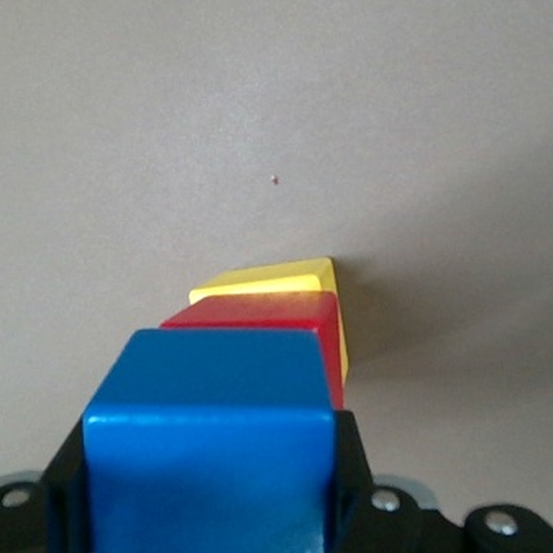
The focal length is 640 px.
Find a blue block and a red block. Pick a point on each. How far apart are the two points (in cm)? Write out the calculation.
Blue block: pixel (207, 425), depth ≈ 13.3 cm
Red block: pixel (310, 310), depth ≈ 19.8 cm
Gap in the image plane ≈ 3.0 cm
Depth gap = 19.8 − 13.3 = 6.5 cm
Total distance = √(gap in the image plane² + depth gap²) = √(3.0² + 6.5²) = 7.2 cm
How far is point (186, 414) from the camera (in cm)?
13.4
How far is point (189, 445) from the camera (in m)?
0.134
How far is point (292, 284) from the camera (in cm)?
23.4
